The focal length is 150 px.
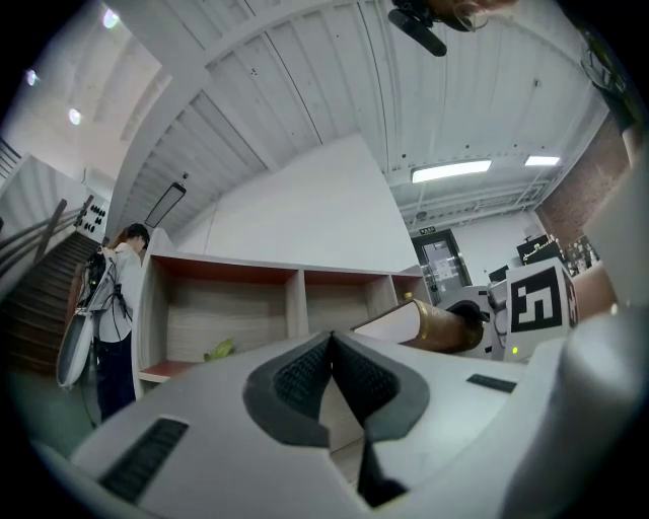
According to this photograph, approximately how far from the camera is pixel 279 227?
1.180 m

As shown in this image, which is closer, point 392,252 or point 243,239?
point 392,252

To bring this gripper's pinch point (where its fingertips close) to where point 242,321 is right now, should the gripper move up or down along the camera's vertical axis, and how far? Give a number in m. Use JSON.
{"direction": "down", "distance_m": 0.107}

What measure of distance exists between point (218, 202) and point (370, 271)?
227.4 centimetres

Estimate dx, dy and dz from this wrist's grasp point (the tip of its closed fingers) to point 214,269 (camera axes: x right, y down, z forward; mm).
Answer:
(-240, -30, 166)

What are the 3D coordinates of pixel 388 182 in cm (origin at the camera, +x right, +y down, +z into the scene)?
(83.7, -100.7, 185.5)

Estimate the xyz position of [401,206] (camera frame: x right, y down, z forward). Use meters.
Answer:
(1.334, -0.924, 2.509)

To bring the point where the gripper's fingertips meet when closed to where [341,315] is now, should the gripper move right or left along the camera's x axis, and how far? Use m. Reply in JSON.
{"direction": "right", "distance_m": 0.041}

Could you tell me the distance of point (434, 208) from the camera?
240.7cm

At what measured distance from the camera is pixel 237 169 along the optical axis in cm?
158.8

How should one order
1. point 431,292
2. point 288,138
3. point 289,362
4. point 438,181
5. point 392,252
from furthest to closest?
1. point 431,292
2. point 438,181
3. point 288,138
4. point 392,252
5. point 289,362

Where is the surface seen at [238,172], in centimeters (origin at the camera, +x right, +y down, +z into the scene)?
(-110.3, -107.2, 163.0)

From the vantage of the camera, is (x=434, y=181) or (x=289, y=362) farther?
(x=434, y=181)

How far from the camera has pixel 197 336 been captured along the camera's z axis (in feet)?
0.887

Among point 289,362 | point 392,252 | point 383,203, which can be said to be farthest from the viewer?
point 383,203

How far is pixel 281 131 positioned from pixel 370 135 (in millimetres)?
962

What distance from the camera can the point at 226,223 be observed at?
1.514 m

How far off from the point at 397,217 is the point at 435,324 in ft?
2.884

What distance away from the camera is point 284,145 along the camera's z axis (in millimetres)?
1419

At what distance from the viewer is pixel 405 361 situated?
0.062 meters

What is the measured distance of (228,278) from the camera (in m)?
0.334

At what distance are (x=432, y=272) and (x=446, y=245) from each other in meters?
0.761

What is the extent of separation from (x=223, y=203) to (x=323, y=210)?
152.7 centimetres

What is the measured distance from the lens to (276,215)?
1.248 metres

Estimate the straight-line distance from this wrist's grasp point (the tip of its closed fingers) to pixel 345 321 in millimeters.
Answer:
412

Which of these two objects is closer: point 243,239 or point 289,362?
point 289,362

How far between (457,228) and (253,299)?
14.125 ft
